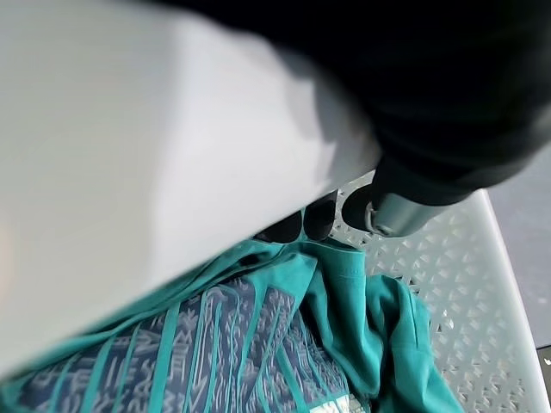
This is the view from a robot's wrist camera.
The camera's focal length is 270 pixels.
[INFO] more remote of point [479, 400] and point [20, 144]: Point [479, 400]
[INFO] more remote of point [403, 289] and point [221, 188]: Point [403, 289]
[INFO] more remote of point [210, 379] and point [111, 295]: Point [210, 379]
